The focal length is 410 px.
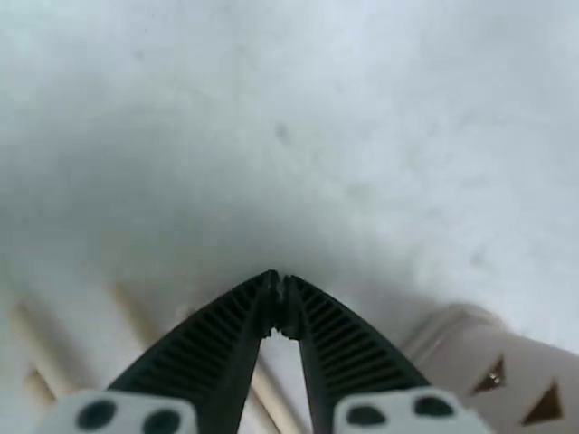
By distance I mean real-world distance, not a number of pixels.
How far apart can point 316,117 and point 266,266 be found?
0.052m

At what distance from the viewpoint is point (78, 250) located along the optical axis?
122 mm

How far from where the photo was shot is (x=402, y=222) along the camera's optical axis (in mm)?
144

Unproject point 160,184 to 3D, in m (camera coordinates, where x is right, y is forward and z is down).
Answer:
(-0.043, 0.126, -0.010)

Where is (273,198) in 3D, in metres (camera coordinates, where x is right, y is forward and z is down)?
(-0.008, 0.134, -0.006)

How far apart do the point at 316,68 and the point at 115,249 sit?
3.39 inches

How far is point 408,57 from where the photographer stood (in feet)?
0.469

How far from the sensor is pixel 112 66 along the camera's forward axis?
0.122m

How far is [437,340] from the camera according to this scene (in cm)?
14.7

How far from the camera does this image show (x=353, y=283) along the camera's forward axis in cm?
14.2

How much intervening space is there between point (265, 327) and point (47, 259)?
0.219 feet

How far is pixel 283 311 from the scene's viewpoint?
120mm

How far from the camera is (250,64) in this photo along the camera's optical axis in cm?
13.1

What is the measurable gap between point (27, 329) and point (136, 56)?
0.087 meters

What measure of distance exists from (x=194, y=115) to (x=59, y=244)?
5.6 centimetres

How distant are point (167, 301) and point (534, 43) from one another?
16.2cm

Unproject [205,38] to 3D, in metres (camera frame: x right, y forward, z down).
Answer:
(-0.029, 0.127, -0.056)

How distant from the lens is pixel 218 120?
129 mm
